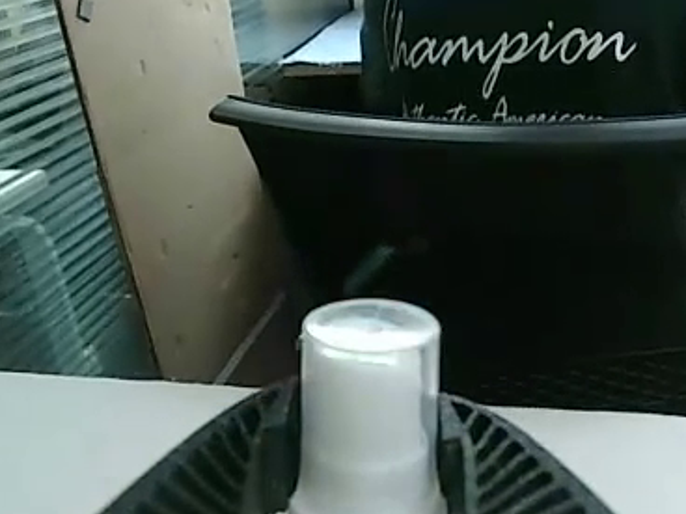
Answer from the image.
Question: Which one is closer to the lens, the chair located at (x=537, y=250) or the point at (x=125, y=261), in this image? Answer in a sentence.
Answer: Looking at the chair located at (x=537, y=250) and the point at (x=125, y=261), the camera sits closer to the chair located at (x=537, y=250).

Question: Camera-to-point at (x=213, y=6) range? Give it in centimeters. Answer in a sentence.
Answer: The distance between the lens and the point at (x=213, y=6) is 137.2 centimetres.

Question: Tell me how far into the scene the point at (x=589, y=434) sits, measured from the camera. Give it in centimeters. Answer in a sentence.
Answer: The depth of the point at (x=589, y=434) is 53.9 centimetres.

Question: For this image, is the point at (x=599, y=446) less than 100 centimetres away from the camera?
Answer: Yes

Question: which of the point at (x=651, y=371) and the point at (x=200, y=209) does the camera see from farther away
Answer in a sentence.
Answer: Given the point at (x=651, y=371) and the point at (x=200, y=209), the farther one from the lens is the point at (x=200, y=209).

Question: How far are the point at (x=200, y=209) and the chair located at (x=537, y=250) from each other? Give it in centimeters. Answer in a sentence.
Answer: The straight-line distance between the point at (x=200, y=209) and the chair located at (x=537, y=250) is 81.0 centimetres.

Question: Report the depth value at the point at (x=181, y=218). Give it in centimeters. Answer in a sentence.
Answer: The point at (x=181, y=218) appears at a camera distance of 134.4 centimetres.

